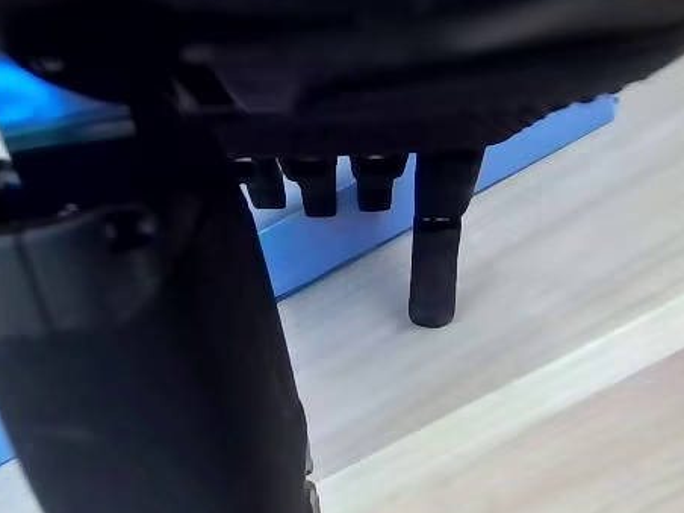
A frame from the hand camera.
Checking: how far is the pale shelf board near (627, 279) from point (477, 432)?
~0.057 metres
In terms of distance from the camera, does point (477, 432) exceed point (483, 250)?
no
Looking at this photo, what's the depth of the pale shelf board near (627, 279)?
~0.123 metres
